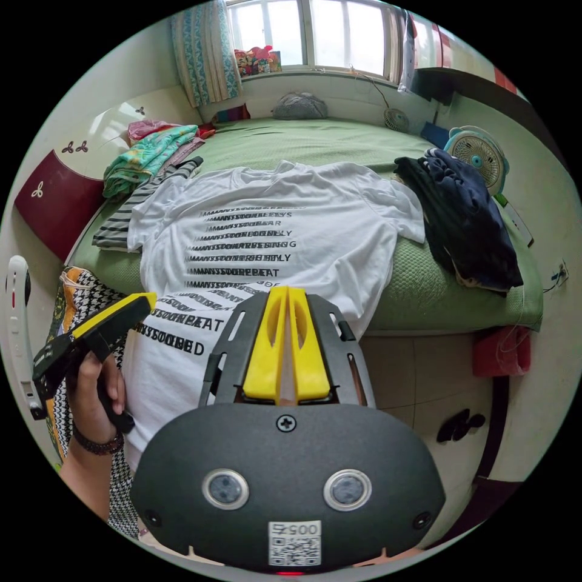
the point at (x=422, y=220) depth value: 0.250 meters
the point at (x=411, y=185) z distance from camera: 0.269 meters
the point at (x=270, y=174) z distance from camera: 0.361 meters
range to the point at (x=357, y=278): 0.228 meters
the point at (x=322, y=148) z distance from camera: 0.440 meters
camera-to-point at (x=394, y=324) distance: 0.266 meters
